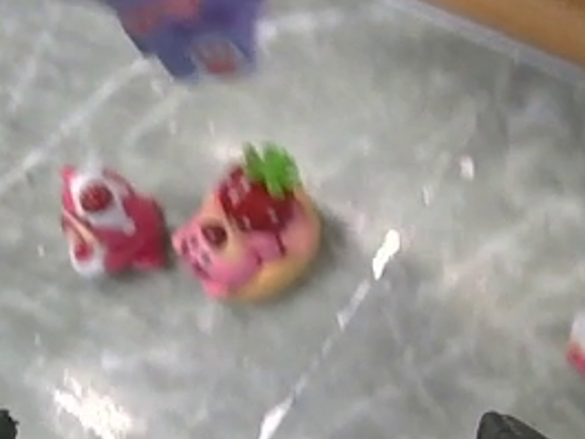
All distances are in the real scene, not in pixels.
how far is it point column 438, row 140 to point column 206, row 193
0.110 metres
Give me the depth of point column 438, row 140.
0.392 metres
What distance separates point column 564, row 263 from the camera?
0.362 metres
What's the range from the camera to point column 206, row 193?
0.415 metres
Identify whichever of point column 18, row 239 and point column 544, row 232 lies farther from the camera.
Point column 18, row 239
